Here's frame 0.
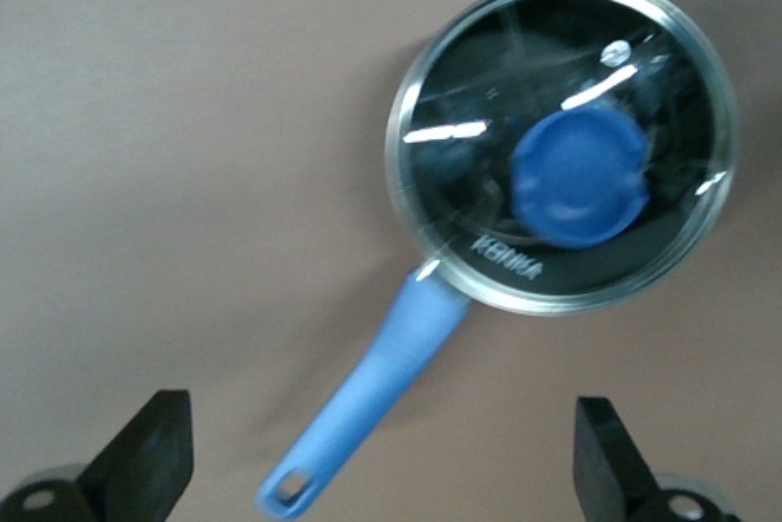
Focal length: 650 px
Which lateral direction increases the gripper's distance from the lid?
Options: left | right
left

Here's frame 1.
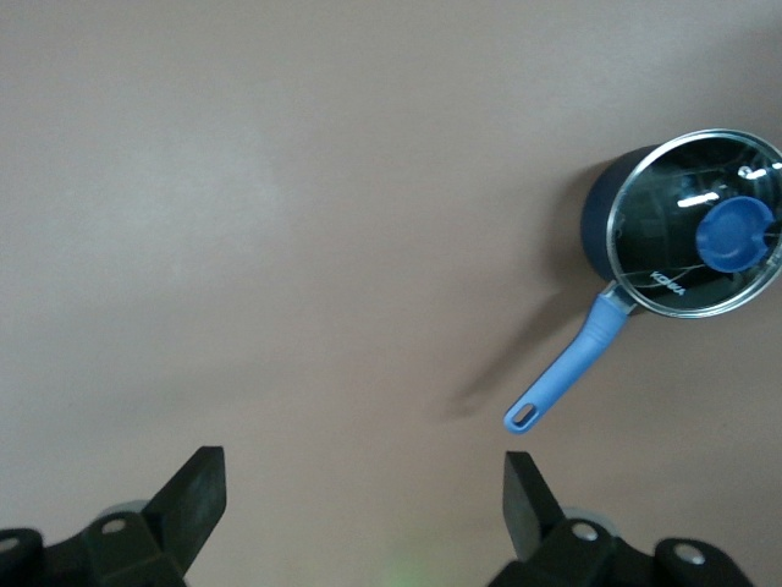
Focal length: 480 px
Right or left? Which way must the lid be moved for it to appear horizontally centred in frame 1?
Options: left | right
left

